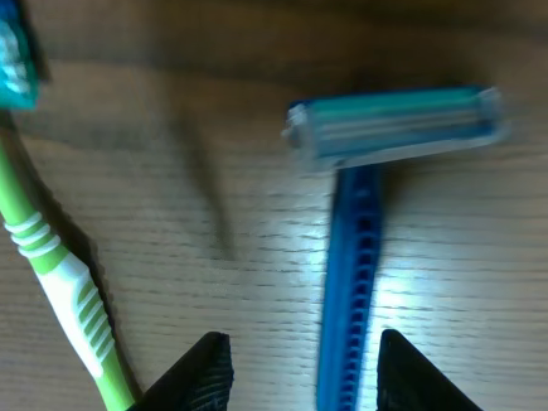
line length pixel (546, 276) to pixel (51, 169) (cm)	12.5
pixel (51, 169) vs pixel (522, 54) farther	pixel (51, 169)
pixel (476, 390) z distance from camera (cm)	12.0
